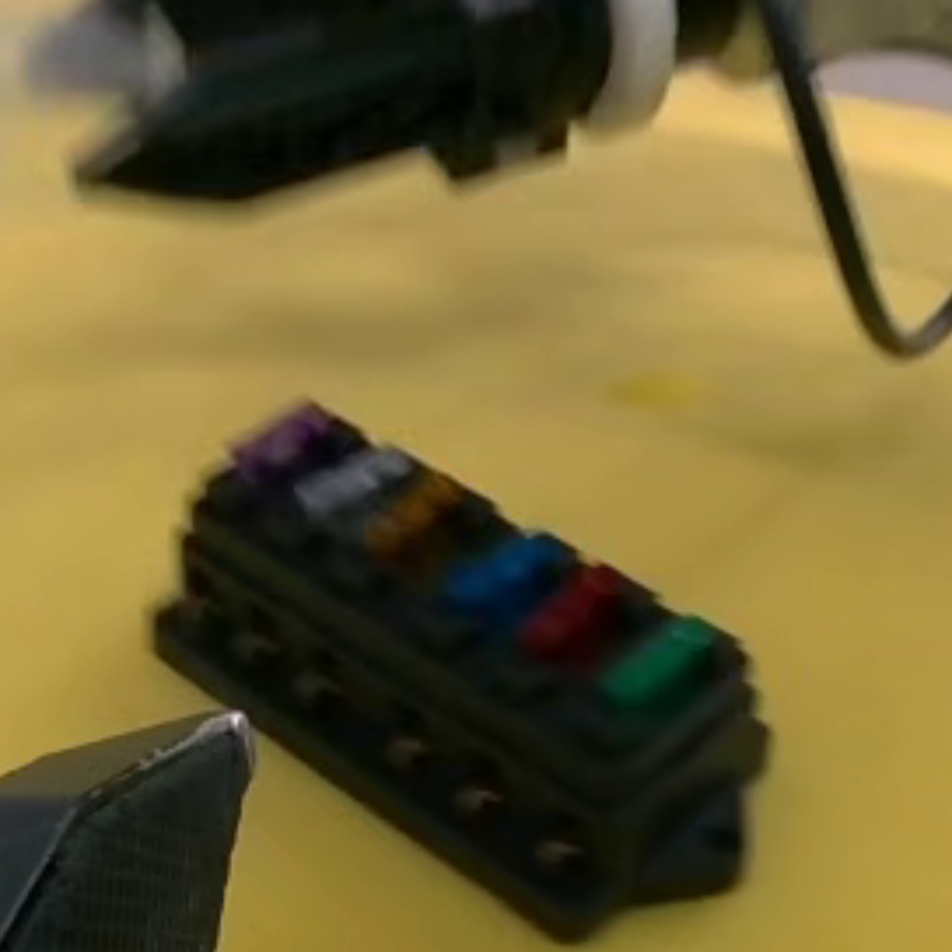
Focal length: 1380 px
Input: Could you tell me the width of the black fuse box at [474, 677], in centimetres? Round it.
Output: 5
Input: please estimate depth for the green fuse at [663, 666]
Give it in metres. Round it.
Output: 0.20
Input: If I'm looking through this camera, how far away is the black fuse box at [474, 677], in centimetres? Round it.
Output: 19
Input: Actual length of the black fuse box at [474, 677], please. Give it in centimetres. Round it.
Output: 10
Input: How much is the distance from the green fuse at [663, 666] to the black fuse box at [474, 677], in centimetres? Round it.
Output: 3
